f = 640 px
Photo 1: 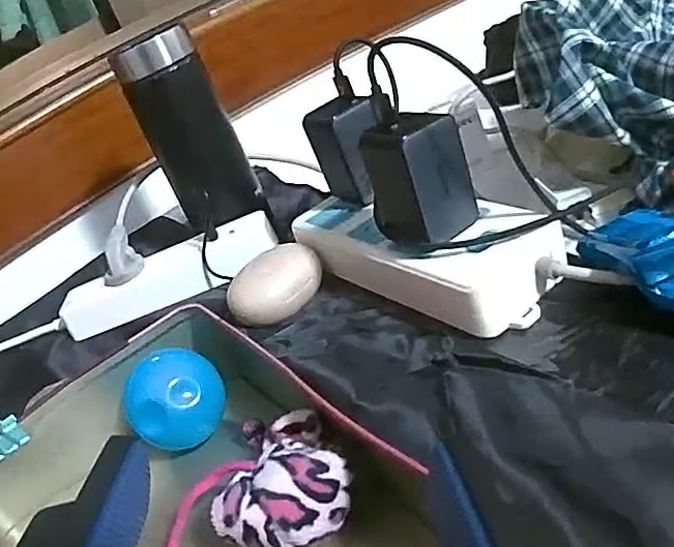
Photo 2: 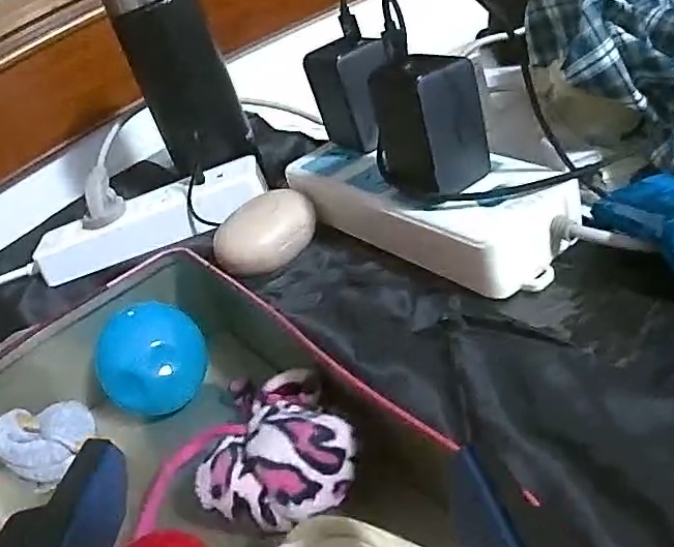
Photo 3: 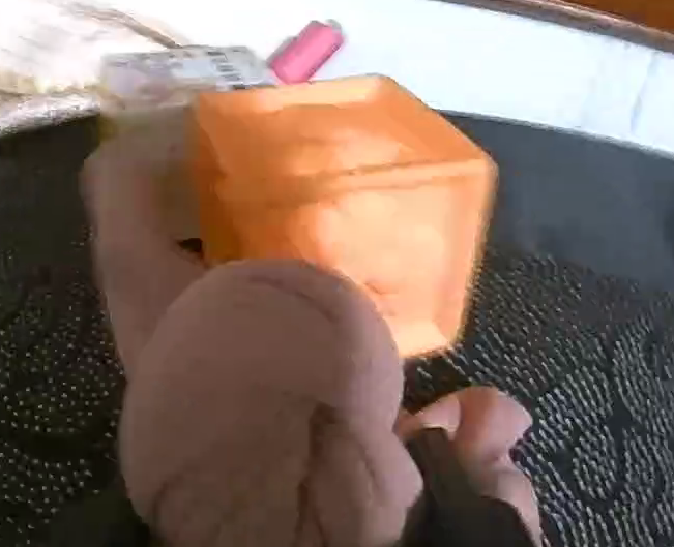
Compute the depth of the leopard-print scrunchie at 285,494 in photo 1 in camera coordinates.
~8.7 in.
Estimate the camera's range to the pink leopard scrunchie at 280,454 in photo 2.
~7.9 in.
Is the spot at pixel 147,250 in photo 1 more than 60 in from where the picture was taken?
No.
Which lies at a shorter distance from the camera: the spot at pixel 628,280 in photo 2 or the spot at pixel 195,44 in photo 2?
The spot at pixel 628,280 in photo 2.
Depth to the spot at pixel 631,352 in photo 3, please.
~6.7 in.
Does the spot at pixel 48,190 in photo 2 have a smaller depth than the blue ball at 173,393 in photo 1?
No.
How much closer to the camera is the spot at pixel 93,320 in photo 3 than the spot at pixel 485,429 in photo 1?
4.3 in.
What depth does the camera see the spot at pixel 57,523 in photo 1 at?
~3.4 in.
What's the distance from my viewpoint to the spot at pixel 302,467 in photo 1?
~8.9 in.
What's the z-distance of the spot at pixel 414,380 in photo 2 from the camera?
~10.6 in.
